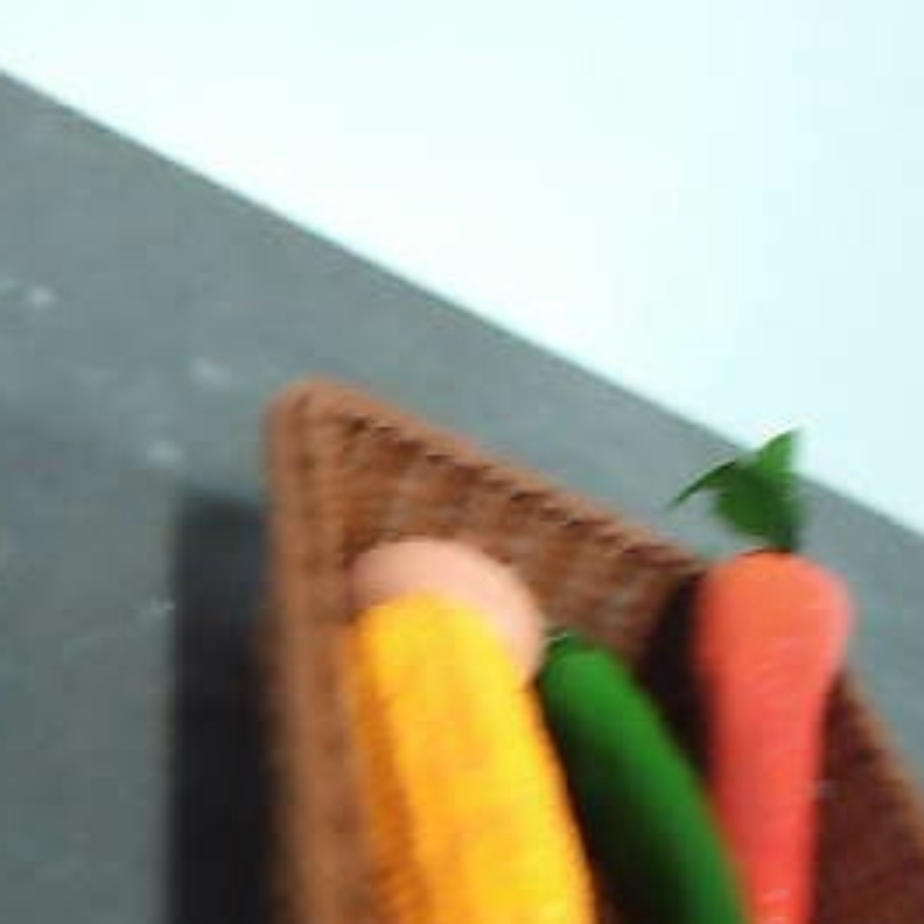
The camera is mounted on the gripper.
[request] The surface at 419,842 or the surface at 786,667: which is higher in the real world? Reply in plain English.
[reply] It's the surface at 786,667.
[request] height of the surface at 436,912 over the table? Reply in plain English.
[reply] Its height is 40 millimetres.
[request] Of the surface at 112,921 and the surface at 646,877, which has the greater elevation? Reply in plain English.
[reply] It's the surface at 646,877.
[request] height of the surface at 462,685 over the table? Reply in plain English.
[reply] It's 56 millimetres up.
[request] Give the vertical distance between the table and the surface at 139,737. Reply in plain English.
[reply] Its height is 0 millimetres.
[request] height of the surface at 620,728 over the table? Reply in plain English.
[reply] Its height is 39 millimetres.
